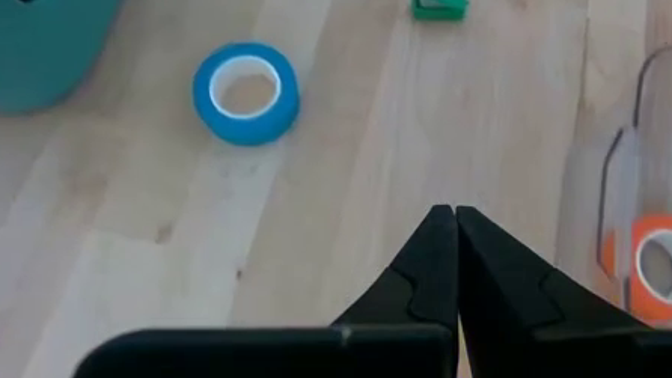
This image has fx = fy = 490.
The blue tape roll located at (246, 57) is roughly 6 centimeters across.
